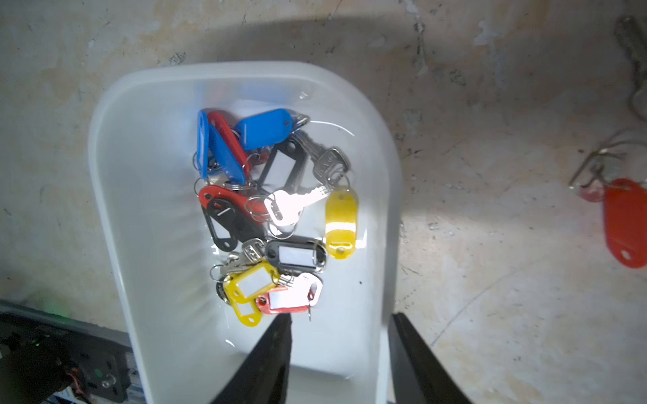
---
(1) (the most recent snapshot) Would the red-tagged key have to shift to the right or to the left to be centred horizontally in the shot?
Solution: right
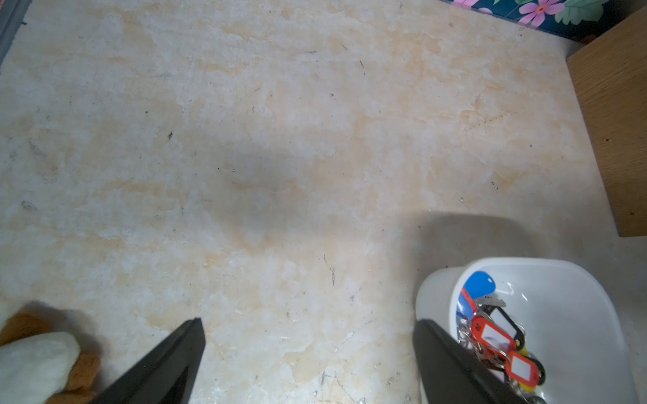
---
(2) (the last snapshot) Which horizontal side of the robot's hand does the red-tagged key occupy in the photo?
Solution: right
